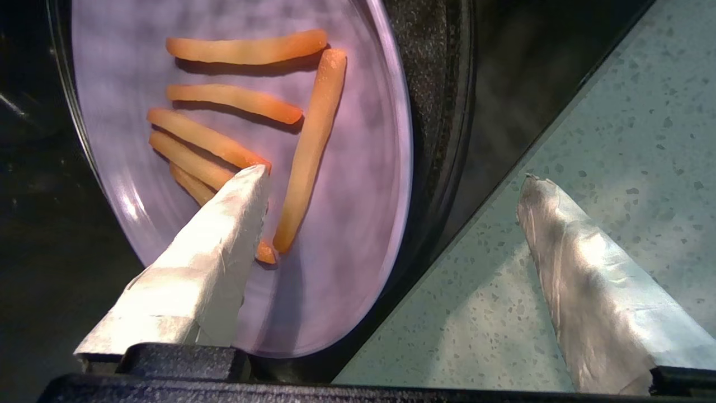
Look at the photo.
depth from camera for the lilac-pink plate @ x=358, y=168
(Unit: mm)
The lilac-pink plate @ x=358, y=168 sits about 136 mm away.

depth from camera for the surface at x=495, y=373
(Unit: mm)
The surface at x=495, y=373 sits about 204 mm away.

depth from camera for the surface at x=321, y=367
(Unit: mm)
The surface at x=321, y=367 sits about 199 mm away.

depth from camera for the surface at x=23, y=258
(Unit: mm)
The surface at x=23, y=258 sits about 236 mm away.

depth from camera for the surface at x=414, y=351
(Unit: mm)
The surface at x=414, y=351 sits about 234 mm away.

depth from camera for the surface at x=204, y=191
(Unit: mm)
The surface at x=204, y=191 sits about 190 mm away.

